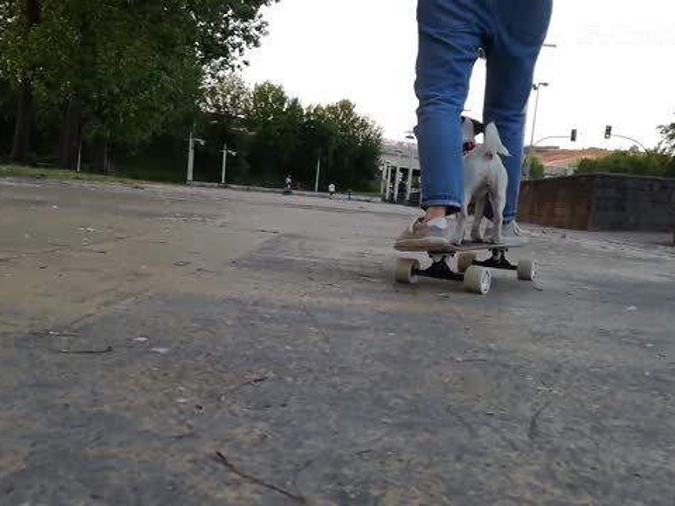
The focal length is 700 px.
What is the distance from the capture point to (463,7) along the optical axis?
10.1 ft

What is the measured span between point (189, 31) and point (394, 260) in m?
18.3

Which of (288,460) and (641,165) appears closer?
(288,460)

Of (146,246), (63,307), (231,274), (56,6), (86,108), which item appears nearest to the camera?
(63,307)

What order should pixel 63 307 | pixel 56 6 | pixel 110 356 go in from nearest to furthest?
1. pixel 110 356
2. pixel 63 307
3. pixel 56 6

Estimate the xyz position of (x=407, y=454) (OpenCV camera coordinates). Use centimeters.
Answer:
(11, 32, 113)

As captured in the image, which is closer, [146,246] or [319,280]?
[319,280]

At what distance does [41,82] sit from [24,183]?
11464 millimetres

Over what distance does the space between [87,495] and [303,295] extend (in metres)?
1.66

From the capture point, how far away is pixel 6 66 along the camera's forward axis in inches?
964

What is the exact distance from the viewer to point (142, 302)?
2.20 metres

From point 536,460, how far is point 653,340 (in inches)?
51.5

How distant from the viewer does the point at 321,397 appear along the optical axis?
4.53 ft

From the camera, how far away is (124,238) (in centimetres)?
434

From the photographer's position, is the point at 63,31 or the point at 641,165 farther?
the point at 641,165

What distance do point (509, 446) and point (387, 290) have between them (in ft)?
5.64

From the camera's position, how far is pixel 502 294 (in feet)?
10.1

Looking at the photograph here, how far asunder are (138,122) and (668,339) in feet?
92.3

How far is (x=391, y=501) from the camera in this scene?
0.97 metres

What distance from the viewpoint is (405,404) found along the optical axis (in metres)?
1.38

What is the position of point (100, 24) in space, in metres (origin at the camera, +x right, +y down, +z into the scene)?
(-6.61, -6.38, 19.81)

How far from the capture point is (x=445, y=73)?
311 centimetres

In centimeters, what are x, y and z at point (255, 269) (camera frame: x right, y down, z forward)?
(-38, 7, 324)
